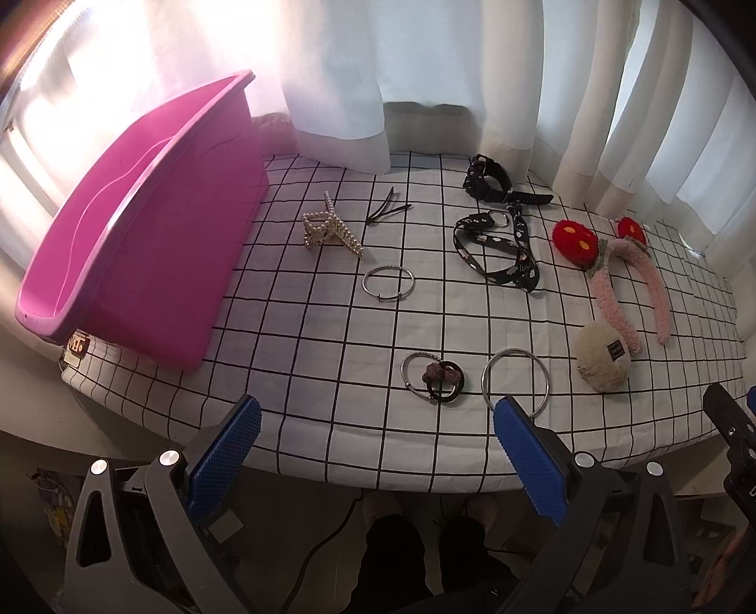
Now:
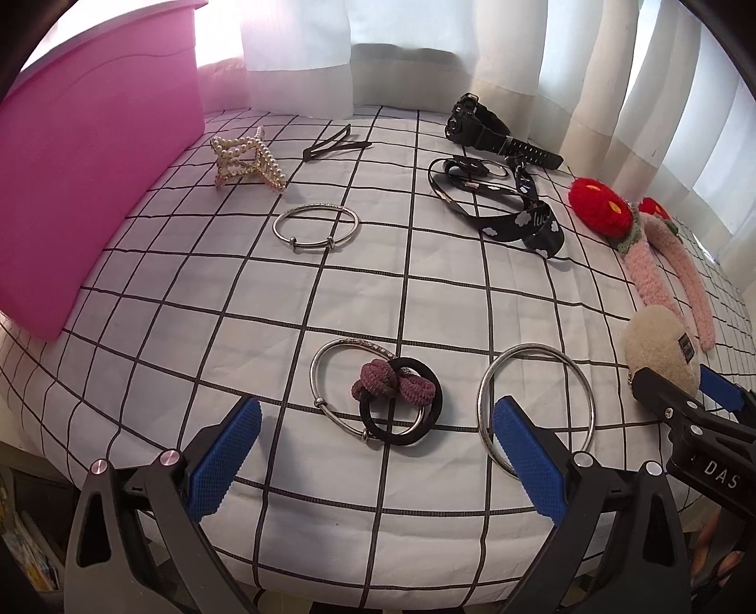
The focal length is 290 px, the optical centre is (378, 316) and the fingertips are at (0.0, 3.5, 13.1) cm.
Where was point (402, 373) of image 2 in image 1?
[445, 368]
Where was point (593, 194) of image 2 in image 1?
[568, 236]
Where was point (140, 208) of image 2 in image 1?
[242, 261]
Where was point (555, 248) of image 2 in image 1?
[532, 286]
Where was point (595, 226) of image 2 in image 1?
[570, 258]
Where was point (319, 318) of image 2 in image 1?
[400, 341]
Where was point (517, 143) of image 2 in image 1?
[515, 194]
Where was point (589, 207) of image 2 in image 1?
[565, 246]
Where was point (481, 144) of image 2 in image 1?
[489, 198]
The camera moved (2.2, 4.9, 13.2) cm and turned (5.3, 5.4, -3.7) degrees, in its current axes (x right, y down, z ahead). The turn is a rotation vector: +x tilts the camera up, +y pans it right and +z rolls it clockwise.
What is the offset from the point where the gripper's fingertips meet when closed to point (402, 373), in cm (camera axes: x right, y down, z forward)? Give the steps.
Same point in image 1: (445, 368)
Lens distortion: small
Without the rotation = (445, 368) rotated by (-5.3, -5.4, 3.7) degrees = (414, 399)
Disparity in y = 399 - 373 = 26 px
Pixels from centre = 399 - 316 = 83 px
Depth = (focal length * move down - pixels from centre * move ahead) / disparity = (290 * 4.9 - 83 * 13.2) / 26 = (1421 - 1095.6) / 26 = 325.4 / 26 = 12.5 cm
Right of the camera = (x - centre x) * depth / focal length = (402 - 378) * 12.5 / 290 = 1.0 cm
Down from the camera = (y - centre y) * depth / focal length = (373 - 316) * 12.5 / 290 = 2.5 cm
Offset = (right, down, depth) - fingertips = (1.0, 2.5, 12.5) - (0.0, 3.5, 13.1) = (1.0, -1.0, -0.6) cm
Is that point where the fingertips would close? maybe
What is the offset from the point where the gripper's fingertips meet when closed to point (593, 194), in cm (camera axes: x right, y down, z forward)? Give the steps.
Same point in image 1: (568, 236)
Lens distortion: too large to triangulate
Depth by eye: about 17.8 cm
Right of the camera: about 18.1 cm
Down from the camera: about -10.3 cm
Offset = (right, down, depth) - fingertips = (18.1, -10.3, 17.8) - (0.0, 3.5, 13.1) = (18.1, -13.8, 4.7) cm
Is that point where the fingertips would close? no
